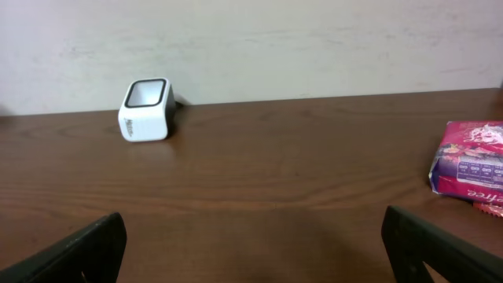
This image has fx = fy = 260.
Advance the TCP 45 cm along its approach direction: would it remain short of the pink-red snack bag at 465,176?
No.
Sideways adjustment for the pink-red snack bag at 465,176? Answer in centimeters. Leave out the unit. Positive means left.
-25
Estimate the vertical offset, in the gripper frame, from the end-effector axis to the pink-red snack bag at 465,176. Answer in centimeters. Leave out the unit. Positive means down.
9
